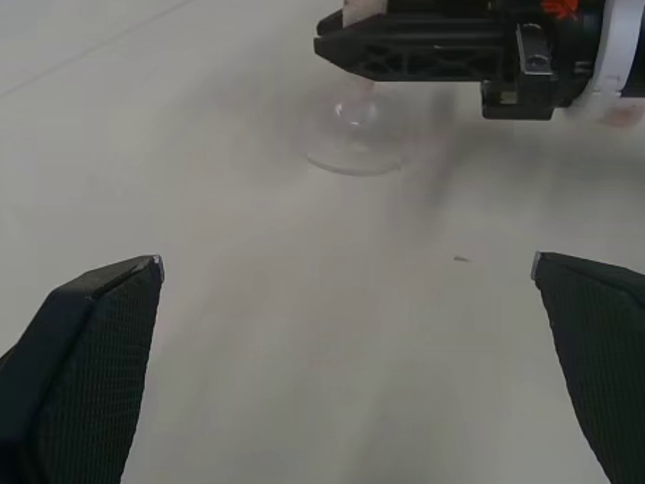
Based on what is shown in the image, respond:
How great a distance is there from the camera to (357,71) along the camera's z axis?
23.6cm

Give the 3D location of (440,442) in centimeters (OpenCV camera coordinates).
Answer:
(3.7, 6.3, 17.6)

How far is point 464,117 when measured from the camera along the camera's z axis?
0.976 feet

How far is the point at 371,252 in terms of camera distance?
0.226 metres

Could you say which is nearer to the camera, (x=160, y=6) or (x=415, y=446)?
(x=415, y=446)

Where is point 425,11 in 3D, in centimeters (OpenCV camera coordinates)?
(4.0, -9.0, 21.4)

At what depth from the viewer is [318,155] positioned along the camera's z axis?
26.2 cm

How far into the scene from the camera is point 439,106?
0.302 m

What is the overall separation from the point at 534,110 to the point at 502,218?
5.0 cm

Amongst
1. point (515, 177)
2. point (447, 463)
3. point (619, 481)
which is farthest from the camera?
point (515, 177)

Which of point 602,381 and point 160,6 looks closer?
point 602,381

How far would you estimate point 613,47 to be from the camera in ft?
0.630

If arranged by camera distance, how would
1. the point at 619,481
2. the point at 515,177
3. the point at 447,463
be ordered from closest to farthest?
the point at 619,481
the point at 447,463
the point at 515,177

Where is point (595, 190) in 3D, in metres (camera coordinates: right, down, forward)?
(0.131, -0.025, 0.268)

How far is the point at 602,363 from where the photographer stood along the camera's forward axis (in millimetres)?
82

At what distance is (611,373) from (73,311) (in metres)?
0.075

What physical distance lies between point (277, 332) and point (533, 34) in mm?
141

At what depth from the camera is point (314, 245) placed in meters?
0.225

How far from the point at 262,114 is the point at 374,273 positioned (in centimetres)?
10.9

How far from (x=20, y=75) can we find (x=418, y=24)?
0.203 metres

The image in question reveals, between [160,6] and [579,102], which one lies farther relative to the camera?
[160,6]

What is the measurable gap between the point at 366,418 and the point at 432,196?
0.113 metres

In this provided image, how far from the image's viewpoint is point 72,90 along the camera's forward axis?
273mm
